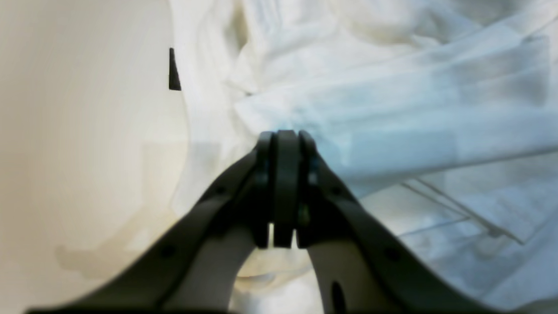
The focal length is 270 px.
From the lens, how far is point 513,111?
0.142m

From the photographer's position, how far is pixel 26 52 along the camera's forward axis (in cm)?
14.6

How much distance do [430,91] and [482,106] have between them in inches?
1.20

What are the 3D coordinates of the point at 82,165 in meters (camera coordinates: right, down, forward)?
(-0.113, 0.005, 0.160)

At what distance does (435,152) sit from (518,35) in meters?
0.073

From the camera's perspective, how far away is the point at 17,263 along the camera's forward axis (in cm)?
17.6

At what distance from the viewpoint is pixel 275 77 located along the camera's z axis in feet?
0.446

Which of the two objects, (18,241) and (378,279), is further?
(18,241)

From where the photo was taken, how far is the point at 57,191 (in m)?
0.164

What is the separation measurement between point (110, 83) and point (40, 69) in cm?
3.7

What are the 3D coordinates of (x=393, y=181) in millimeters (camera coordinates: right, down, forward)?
(63, 14, 149)

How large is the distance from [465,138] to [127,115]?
0.603 feet

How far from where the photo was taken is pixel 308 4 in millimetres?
134

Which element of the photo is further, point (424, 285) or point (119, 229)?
point (119, 229)

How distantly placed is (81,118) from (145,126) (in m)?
0.036

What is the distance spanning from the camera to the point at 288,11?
5.25 inches

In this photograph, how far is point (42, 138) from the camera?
0.514 feet

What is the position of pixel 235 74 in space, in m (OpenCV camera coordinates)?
(-0.022, -0.041, 0.137)

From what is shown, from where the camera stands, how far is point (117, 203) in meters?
0.165

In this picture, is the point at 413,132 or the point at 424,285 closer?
the point at 424,285

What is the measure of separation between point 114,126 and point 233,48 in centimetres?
8.0
